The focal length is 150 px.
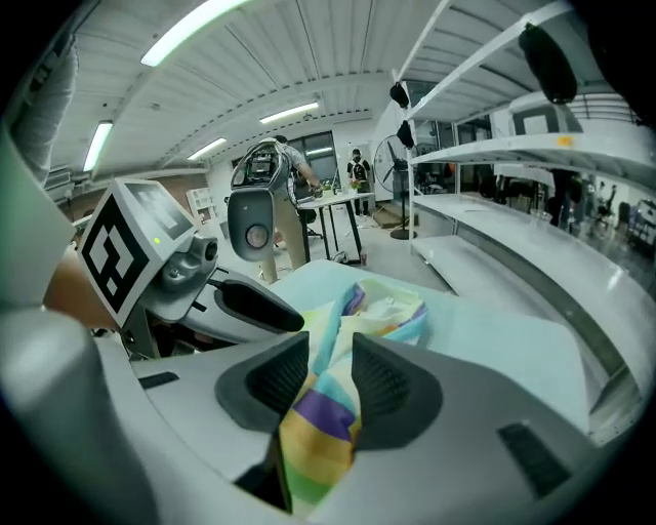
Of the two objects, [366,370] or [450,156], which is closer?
[366,370]

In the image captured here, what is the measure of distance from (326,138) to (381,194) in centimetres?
228.6

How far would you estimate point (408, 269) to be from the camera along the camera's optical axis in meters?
1.448

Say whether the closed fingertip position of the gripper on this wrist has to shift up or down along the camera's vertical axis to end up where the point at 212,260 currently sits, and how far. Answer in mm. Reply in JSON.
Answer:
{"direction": "up", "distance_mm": 51}

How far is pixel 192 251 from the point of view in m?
0.105

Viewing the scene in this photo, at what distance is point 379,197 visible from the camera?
405.4 cm

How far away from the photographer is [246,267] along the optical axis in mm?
2219

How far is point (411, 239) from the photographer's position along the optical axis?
1632 millimetres

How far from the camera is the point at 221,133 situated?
8.543 feet

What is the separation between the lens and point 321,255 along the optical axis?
207.4 cm

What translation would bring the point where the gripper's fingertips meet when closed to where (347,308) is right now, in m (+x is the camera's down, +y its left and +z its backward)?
(0.027, -0.036, -0.136)

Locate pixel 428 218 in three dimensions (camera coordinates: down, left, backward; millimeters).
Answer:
(-616, -1528, -2111)

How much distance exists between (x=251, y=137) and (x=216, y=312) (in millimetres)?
5518

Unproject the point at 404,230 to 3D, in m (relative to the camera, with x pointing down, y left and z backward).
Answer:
(-0.456, -1.184, -2.299)

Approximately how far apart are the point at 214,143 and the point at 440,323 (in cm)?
450.6

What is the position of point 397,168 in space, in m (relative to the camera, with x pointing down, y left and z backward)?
(-1.182, -0.883, -1.768)

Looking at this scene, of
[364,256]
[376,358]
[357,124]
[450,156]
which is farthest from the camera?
[357,124]

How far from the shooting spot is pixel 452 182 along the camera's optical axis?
150.89 inches

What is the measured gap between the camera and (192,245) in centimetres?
10.4

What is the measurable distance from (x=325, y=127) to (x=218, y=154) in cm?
349.9

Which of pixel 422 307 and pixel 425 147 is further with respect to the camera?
pixel 425 147

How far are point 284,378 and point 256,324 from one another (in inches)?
1.86

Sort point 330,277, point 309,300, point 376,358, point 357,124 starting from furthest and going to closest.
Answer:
point 357,124
point 330,277
point 309,300
point 376,358

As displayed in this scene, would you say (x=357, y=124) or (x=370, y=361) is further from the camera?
(x=357, y=124)

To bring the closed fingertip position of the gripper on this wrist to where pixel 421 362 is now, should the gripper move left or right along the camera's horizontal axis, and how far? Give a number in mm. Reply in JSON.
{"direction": "right", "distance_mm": 52}

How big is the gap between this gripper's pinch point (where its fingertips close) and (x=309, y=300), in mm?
210

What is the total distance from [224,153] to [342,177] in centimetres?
388.3
